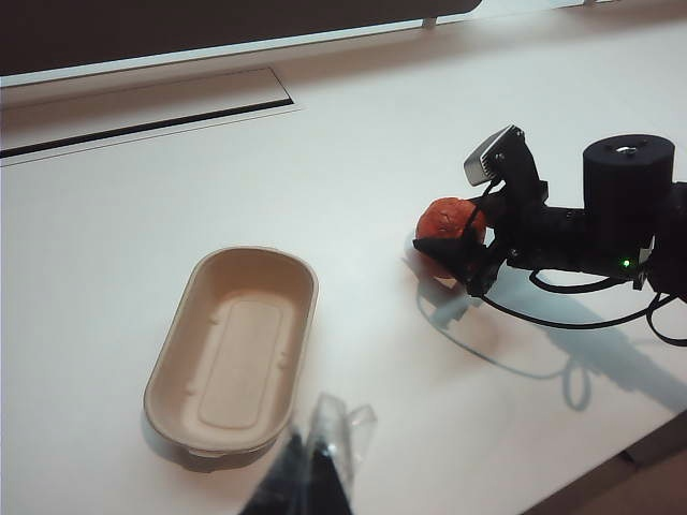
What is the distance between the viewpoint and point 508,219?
1.489 feet

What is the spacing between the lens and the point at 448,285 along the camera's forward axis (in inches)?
20.85

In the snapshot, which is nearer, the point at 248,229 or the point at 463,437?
the point at 463,437

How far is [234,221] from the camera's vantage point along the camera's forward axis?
552 millimetres

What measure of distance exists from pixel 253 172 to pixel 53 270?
243 millimetres

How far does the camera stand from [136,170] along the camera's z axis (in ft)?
1.917

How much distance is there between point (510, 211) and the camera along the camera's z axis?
1.485 feet

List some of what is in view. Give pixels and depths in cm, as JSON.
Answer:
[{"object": "orange", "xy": [446, 221], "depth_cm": 49.3}, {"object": "recessed hatch", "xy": [151, 107], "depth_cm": 66.0}, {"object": "paper lunchbox", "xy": [234, 354], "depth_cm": 44.9}]

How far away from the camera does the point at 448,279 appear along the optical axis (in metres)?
0.535

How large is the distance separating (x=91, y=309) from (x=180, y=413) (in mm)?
145

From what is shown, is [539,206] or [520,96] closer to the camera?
[539,206]

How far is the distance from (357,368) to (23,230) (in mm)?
378

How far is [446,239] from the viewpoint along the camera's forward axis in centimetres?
48.1

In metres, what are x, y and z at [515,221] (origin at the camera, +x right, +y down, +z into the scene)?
(0.150, -0.034, 0.448)

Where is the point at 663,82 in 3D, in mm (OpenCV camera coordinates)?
(552, -314, 866)

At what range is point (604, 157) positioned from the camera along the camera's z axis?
0.367 meters

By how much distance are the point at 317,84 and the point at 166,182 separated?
0.291 m

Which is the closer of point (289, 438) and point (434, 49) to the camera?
point (289, 438)
